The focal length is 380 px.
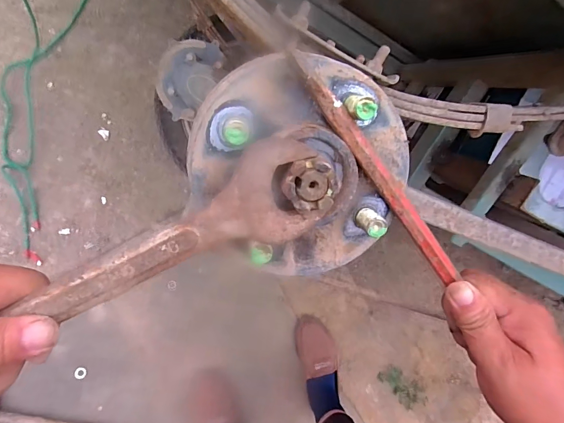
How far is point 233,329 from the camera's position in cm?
97.7

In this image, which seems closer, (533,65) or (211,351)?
(533,65)

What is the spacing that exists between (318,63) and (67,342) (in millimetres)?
970

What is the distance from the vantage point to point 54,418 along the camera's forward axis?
2.930 ft

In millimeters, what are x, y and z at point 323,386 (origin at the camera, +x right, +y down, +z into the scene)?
(103, 433, 930)

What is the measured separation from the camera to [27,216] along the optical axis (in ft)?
3.111

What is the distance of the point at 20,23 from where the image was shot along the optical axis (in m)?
0.973

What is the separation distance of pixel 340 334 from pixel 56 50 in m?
1.038

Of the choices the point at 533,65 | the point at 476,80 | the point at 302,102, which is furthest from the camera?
the point at 476,80

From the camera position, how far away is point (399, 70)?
2.768 feet

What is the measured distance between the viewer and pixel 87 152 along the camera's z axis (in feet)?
3.147

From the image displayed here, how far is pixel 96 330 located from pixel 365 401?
2.372 ft

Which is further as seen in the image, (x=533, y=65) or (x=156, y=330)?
(x=156, y=330)

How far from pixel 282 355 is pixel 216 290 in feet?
0.786

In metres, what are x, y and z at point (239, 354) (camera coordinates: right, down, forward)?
(-0.110, 0.371, 0.973)

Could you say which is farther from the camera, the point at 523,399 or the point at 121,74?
the point at 121,74

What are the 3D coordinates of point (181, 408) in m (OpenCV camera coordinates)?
(-0.255, 0.500, 0.953)

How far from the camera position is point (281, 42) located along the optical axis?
0.284m

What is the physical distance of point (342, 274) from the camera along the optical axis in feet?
3.343

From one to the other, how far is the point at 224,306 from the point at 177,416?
29.4cm

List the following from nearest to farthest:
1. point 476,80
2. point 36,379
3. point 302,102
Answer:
point 302,102 < point 476,80 < point 36,379

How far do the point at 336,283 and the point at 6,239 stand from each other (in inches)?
33.60

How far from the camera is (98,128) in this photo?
96.4 centimetres
